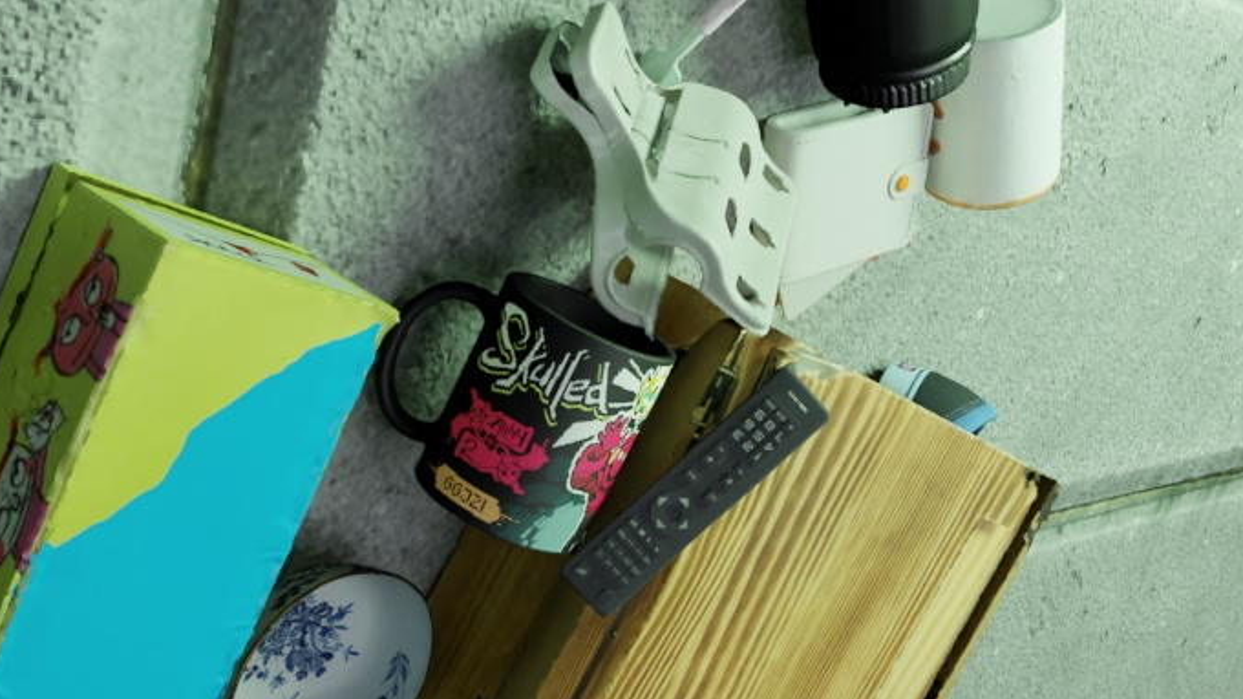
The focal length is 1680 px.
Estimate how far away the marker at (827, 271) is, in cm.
96.5
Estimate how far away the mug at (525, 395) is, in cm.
74.2
